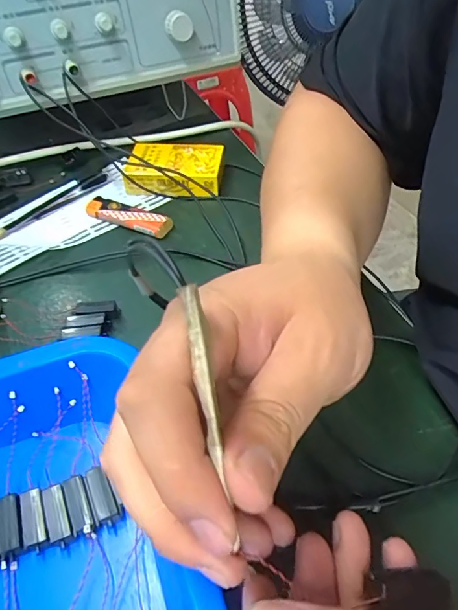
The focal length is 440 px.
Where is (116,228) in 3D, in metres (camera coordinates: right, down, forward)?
(-0.098, -0.067, 0.389)

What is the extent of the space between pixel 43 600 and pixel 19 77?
39.7 cm

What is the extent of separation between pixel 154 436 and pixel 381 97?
0.956 feet

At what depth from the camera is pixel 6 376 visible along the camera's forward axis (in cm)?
23.4

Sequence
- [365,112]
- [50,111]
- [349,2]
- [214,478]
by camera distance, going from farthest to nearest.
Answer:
[349,2], [50,111], [365,112], [214,478]

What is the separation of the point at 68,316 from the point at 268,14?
2.078ft

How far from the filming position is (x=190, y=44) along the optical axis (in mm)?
418

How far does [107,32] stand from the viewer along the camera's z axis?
38.7 cm

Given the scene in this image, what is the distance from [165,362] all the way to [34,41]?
0.375m

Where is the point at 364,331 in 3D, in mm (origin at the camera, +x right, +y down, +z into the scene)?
(56, 11, 183)

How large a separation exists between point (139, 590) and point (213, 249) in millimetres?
239

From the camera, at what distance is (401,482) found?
0.233 m

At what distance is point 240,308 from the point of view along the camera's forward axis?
0.536 feet

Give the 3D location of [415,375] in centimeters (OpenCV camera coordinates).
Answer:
(11.6, 4.4, 27.8)

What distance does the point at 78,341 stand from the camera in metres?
0.245

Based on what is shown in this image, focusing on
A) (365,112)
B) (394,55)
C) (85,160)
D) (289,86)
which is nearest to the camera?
(394,55)

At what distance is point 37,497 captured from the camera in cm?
22.2

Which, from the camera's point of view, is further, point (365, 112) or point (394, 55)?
point (365, 112)

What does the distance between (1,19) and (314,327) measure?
381 millimetres

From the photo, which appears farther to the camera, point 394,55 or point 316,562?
point 394,55

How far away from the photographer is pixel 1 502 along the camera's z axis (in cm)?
22.2

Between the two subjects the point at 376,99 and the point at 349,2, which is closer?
the point at 376,99

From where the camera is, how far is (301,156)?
1.033ft
